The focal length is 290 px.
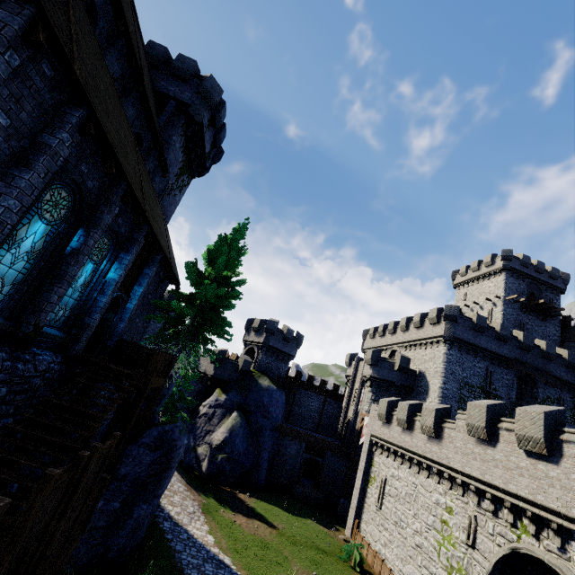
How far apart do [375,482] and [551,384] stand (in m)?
22.7

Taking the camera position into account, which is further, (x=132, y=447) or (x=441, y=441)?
(x=441, y=441)

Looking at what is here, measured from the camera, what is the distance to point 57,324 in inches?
388

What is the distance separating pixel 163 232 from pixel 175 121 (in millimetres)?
9206

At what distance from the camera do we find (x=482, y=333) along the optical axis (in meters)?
31.6

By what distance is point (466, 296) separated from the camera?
48500 millimetres

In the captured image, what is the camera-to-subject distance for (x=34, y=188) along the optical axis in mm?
6367

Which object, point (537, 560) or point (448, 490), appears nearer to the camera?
point (537, 560)

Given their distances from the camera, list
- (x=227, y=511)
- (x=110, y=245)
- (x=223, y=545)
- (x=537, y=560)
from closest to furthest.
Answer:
(x=110, y=245), (x=537, y=560), (x=223, y=545), (x=227, y=511)

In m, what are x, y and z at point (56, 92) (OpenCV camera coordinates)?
(-5.22, -4.41, 6.49)

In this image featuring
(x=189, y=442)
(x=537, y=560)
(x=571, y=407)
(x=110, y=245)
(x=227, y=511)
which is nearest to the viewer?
(x=110, y=245)

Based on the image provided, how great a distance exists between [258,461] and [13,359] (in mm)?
27129

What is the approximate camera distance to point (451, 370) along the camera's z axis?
30047mm

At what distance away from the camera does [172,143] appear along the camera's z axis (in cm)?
1967

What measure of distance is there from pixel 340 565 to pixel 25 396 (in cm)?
2225

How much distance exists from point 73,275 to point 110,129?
4506mm

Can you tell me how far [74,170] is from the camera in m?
7.86

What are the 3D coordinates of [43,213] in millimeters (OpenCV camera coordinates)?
(-6367, -1935, 7504)

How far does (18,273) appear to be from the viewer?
293 inches

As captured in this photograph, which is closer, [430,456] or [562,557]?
[562,557]

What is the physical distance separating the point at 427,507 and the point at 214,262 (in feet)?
68.4

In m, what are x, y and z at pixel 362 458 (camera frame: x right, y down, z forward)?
(6.85, 15.62, 26.23)

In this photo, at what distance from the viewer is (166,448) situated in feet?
44.9
